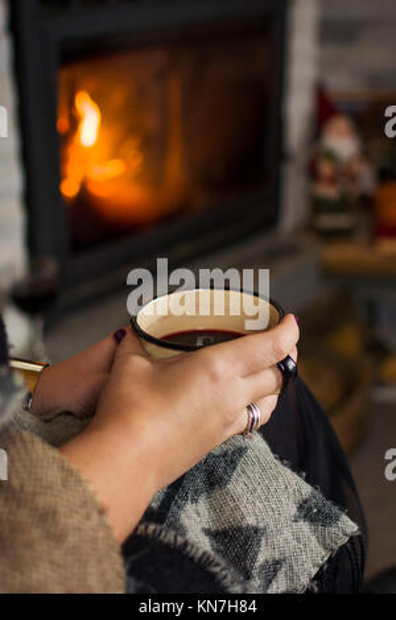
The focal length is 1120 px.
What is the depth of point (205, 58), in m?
2.04
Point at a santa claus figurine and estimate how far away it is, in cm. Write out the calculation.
Position in the image: (339, 177)
Edge pixels: (335, 232), (342, 114)
Apparent span = sqrt((342 - 335)**2 + (232 - 114)**2) = 118 px
True span ~ 23.9 cm
Distance from the camera = focal length * true span / apparent span = 1120 * 23.9 / 118 = 226.8 cm
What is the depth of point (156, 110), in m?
1.97
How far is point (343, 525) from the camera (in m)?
0.91
